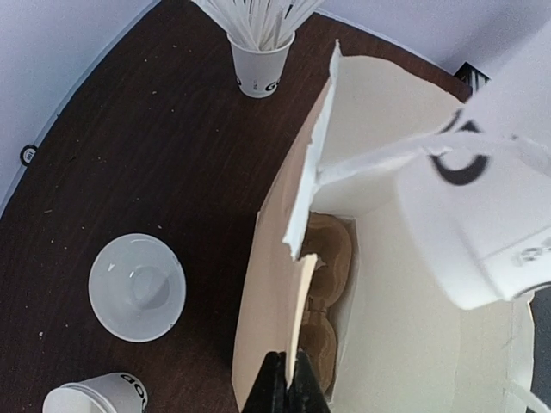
Say the depth of the spot at pixel (229, 311). Answer in a sentence.

The camera is separated from the spot at pixel (229, 311) by 338 mm.

Which has the lower depth value, the spot at pixel (230, 144) or the spot at pixel (100, 268)? Answer in a sentence.

Out of the spot at pixel (230, 144) and the spot at pixel (100, 268), closest to the camera is the spot at pixel (100, 268).

How far away from the viewer does the spot at pixel (492, 24) sit? Answer in a sentence.

Looking through the camera, the spot at pixel (492, 24) is about 393 mm away.

distance from camera to the spot at pixel (311, 36)? Answer in a sentence.

The distance between the lens and the spot at pixel (311, 36) is 478 mm.

In this picture, how far from the camera is the spot at pixel (480, 207)? Answer in a sentence.

Measured from the camera, the spot at pixel (480, 207) is 64 mm away.

What's the z-distance of the spot at pixel (74, 66) from the camera? Answer in a sentence.

Along the camera's viewing axis, the spot at pixel (74, 66) is 396 mm out.

distance from the spot at pixel (492, 24) to the spot at pixel (100, 268)? Answer in a sentence.

The direct distance between the spot at pixel (492, 24) and the spot at pixel (100, 268) works out to 780 mm.

